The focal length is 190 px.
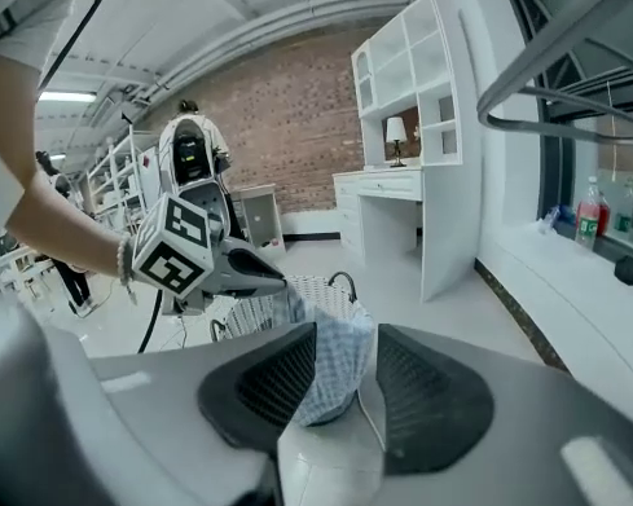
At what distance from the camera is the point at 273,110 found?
6.211 feet

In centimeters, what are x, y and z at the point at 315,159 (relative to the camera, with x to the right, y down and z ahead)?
(-3.2, -101.8, 200.7)

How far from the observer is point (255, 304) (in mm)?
674

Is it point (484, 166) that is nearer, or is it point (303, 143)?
point (484, 166)

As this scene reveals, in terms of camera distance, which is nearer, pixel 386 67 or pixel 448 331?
pixel 448 331

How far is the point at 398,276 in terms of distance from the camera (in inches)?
51.67

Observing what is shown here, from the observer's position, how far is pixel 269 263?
1.020ft

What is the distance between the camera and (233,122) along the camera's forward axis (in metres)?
2.083

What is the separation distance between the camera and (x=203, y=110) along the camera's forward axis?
212.4 centimetres

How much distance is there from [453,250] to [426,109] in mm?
924

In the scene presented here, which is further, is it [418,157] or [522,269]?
[418,157]

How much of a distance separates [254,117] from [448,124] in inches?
82.99

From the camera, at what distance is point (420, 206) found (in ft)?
5.572

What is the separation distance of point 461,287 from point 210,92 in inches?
136.32

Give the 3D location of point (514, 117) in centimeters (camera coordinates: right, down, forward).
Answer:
(97.4, -65.4, 53.6)

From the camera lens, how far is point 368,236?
1429 mm

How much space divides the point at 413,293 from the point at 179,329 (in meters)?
1.479

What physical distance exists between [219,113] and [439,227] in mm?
2816

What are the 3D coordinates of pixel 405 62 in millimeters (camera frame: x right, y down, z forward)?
(596, -1336, 909)

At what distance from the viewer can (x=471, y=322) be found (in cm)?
77.6

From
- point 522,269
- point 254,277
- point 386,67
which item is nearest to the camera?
point 254,277

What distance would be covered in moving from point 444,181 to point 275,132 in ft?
6.376

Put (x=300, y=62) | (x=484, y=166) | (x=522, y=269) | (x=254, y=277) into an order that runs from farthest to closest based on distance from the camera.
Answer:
(x=300, y=62), (x=484, y=166), (x=522, y=269), (x=254, y=277)
